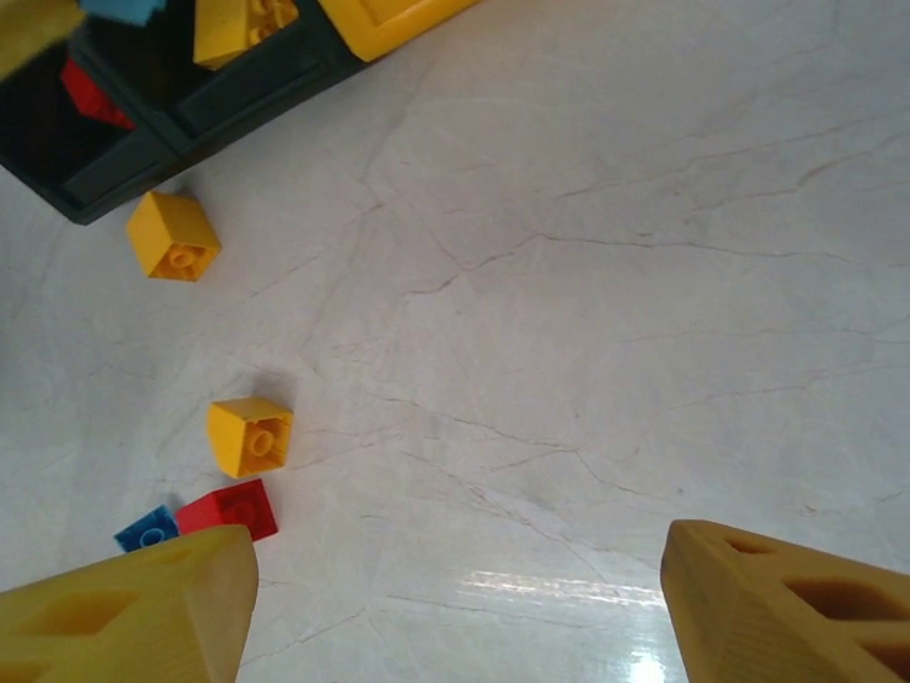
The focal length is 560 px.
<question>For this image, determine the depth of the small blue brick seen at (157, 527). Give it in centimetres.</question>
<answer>34.1 cm</answer>
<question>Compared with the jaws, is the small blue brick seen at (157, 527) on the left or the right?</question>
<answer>Left</answer>
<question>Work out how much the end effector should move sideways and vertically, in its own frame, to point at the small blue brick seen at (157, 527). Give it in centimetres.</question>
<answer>18.2 cm left / 18.0 cm down</answer>
